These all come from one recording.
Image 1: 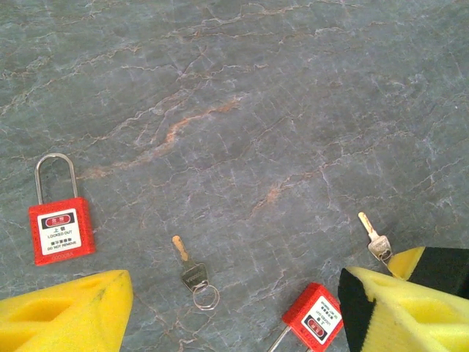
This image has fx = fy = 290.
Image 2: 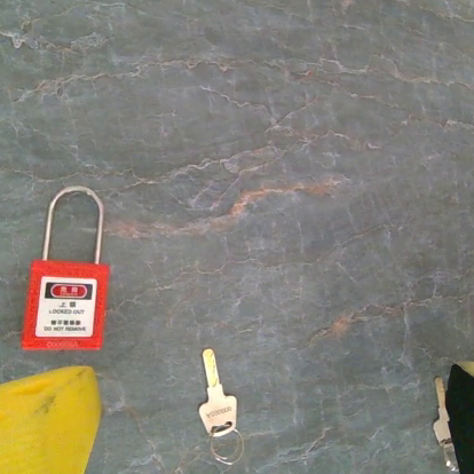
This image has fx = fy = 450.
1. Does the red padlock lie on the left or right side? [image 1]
left
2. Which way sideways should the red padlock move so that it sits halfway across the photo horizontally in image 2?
right
